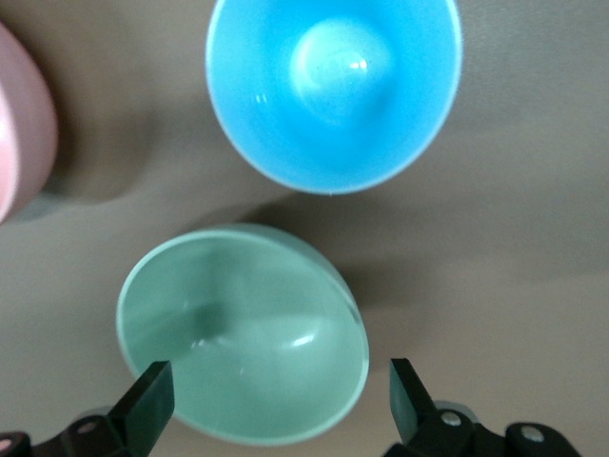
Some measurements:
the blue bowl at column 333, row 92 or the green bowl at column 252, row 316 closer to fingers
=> green bowl
